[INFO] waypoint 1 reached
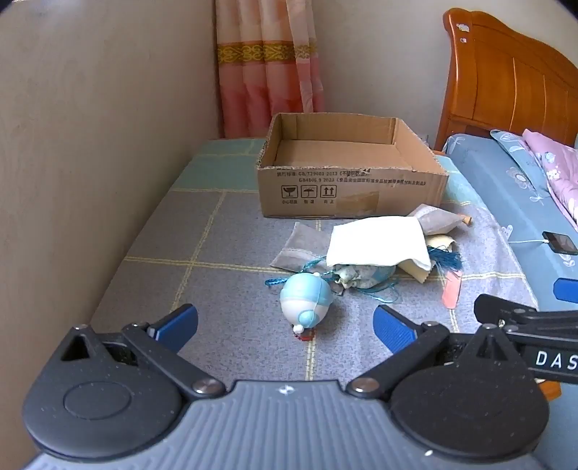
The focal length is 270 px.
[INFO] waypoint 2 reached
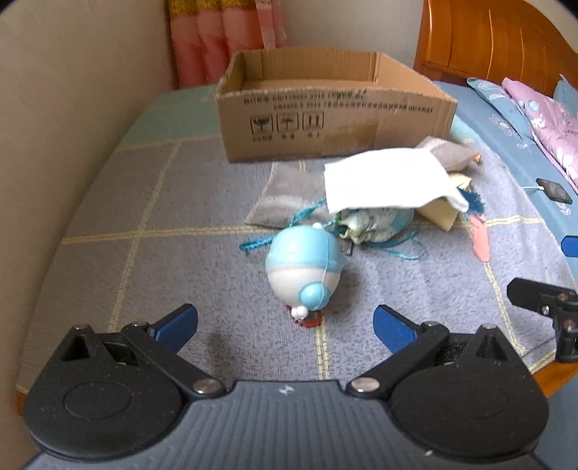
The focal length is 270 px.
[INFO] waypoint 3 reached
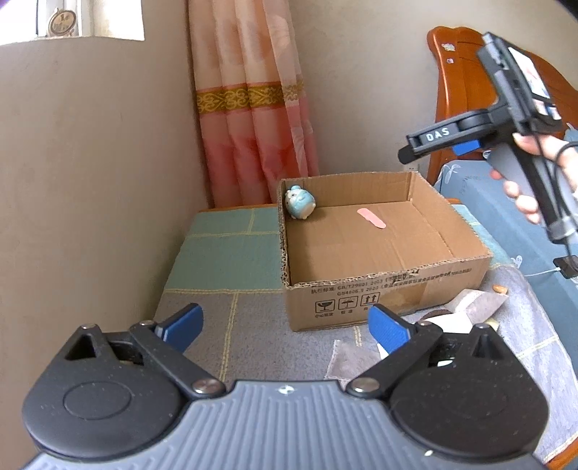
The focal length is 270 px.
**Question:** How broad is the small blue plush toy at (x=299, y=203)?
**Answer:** ~2.2 inches

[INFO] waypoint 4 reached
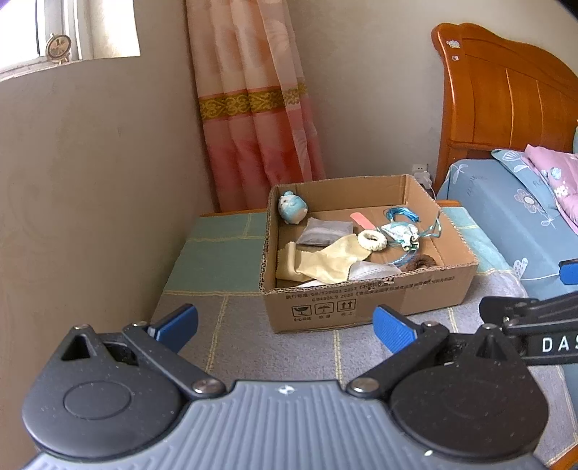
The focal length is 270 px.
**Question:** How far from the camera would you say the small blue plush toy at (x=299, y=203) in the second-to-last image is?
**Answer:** ~16.7 inches

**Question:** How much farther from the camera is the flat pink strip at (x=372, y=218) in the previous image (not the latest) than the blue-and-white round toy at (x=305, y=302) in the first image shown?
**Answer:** 8.4 inches

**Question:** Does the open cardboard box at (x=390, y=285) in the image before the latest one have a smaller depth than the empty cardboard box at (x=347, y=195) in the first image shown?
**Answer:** yes

